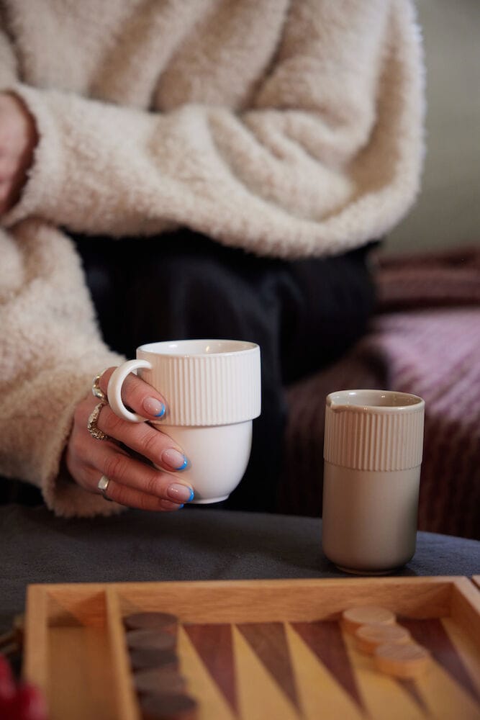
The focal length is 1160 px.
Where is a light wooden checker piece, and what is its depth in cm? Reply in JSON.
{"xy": [402, 659], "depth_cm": 60.6}
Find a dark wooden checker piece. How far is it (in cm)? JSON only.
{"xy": [151, 621], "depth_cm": 64.2}
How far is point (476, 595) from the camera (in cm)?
65.4
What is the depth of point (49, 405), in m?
0.893
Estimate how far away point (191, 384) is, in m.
0.735
